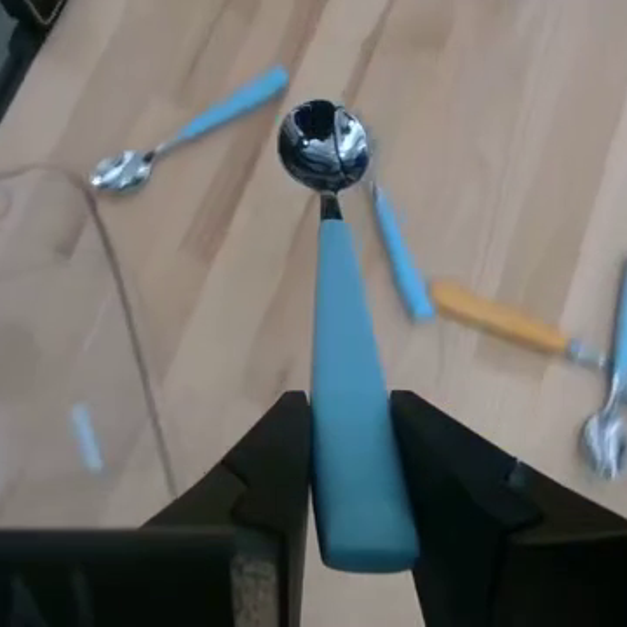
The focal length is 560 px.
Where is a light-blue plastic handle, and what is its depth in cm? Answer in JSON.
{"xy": [361, 498], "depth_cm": 8.1}
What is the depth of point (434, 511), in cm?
7.7
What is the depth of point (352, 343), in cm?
10.6
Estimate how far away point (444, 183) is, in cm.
39.8
